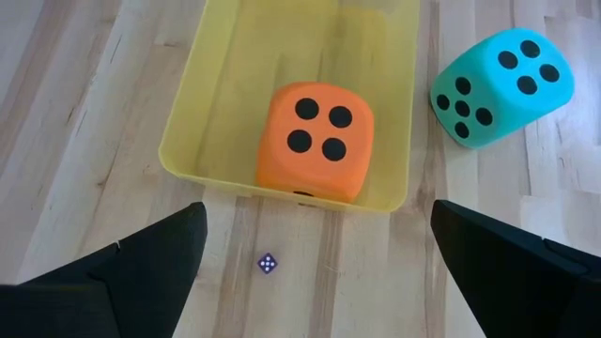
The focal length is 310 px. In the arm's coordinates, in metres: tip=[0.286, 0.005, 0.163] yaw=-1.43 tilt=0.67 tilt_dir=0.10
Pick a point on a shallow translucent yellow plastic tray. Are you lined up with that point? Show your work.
Shallow translucent yellow plastic tray: pixel (202, 132)
Going straight down, the gripper lands at: (300, 248)
Gap right in the picture ≈ -0.095 m
Gap up in the picture ≈ 0.106 m
Picture right, in the arm's axes = (cos(yaw), sin(yaw)) = (cos(-1.43), sin(-1.43)) = (0.140, -0.990)
Picture up, in the arm's axes = (-sin(yaw), cos(yaw)) = (0.990, 0.140)
Move = gap right * picture right + gap up * picture up = -0.095 * (0.140, -0.990) + 0.106 * (0.990, 0.140) = (0.092, 0.109) m
New position = tip + move = (0.286, 0.005) + (0.092, 0.109) = (0.378, 0.114) m
Length of the move = sqrt(0.092^2 + 0.109^2) = 0.143 m
Lined up (within 0.02 m)? 0.143 >= 0.02, so no
